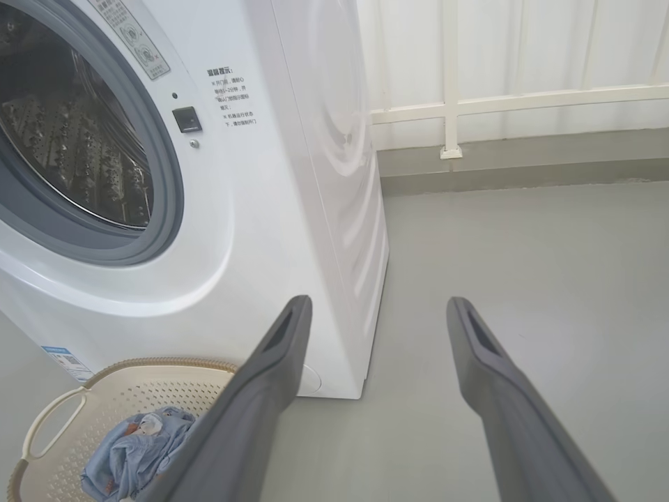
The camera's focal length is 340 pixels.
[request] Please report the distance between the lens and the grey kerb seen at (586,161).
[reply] Approximately 96.3 cm
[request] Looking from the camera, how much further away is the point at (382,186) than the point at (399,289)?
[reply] Approximately 39.6 cm
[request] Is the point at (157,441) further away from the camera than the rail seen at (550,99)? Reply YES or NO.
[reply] NO
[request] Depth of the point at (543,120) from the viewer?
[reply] Approximately 118.4 cm
